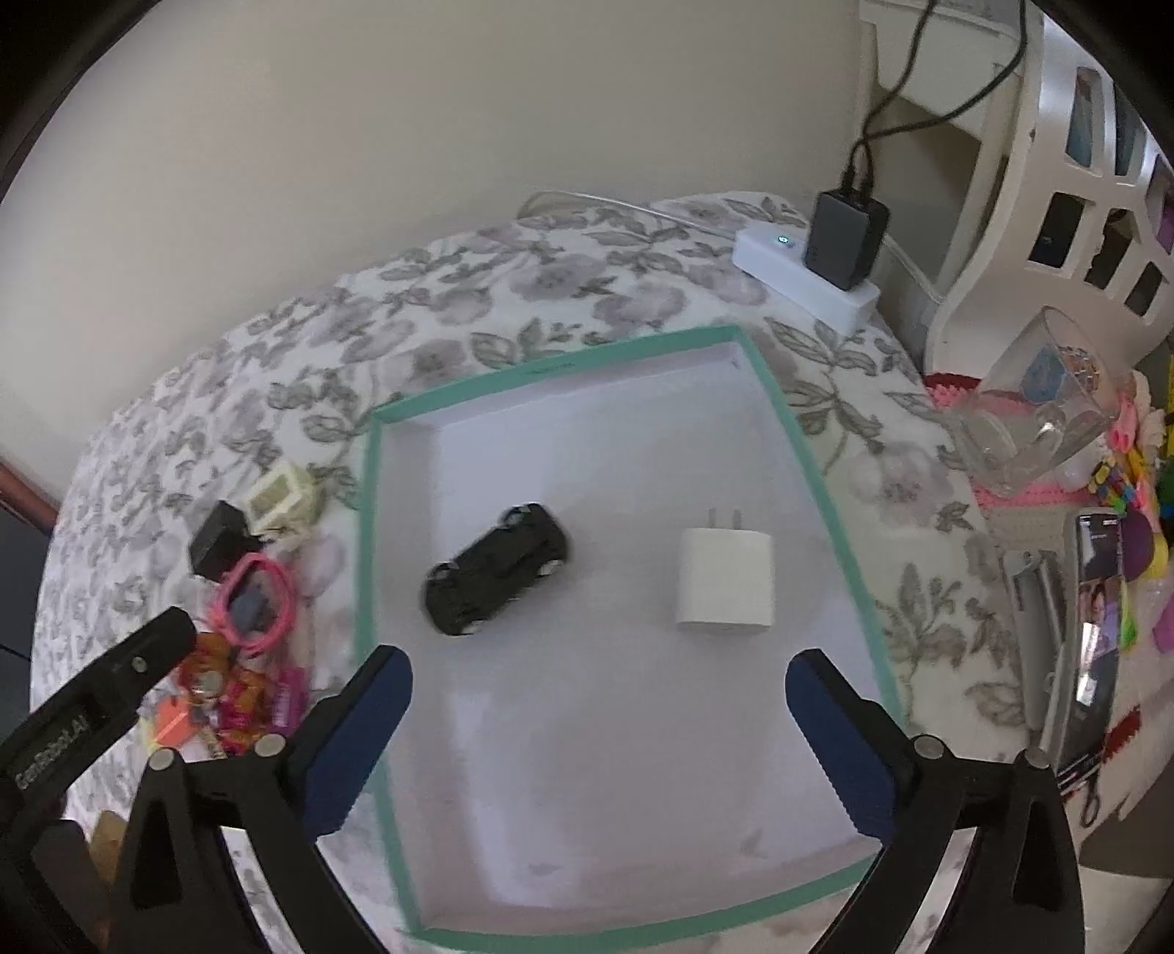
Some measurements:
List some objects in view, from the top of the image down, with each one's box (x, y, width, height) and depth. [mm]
- black power adapter: [803, 187, 87, 104], 211 mm
- white power adapter: [732, 222, 148, 114], 278 mm
- white tray: [357, 327, 543, 625], 180 mm
- black cube: [189, 500, 74, 83], 228 mm
- black toy car: [423, 503, 146, 133], 201 mm
- white power adapter: [677, 510, 98, 120], 183 mm
- pink hair tie: [208, 553, 88, 104], 194 mm

